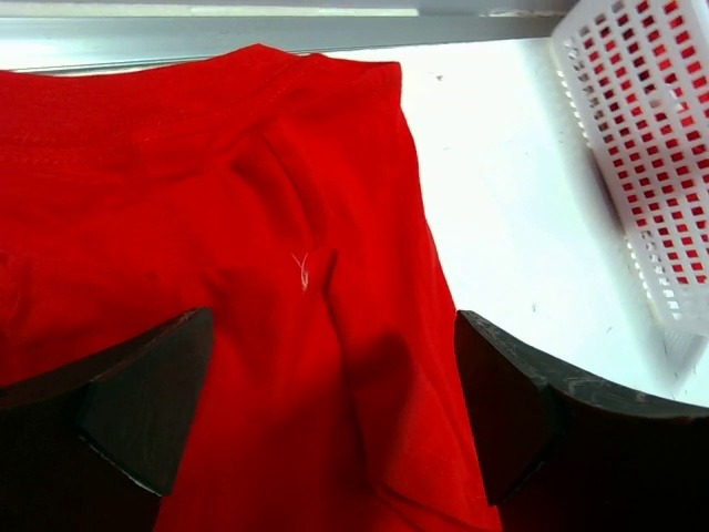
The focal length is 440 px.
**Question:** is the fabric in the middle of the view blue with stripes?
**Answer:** no, it's plain red

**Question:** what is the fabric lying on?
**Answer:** the fabric is lying on a white surface.

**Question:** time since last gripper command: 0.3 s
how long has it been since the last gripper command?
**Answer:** it has been 0.3 s since the last gripper command.

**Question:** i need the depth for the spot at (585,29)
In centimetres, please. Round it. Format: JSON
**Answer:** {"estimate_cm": 33}

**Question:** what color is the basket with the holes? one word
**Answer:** white

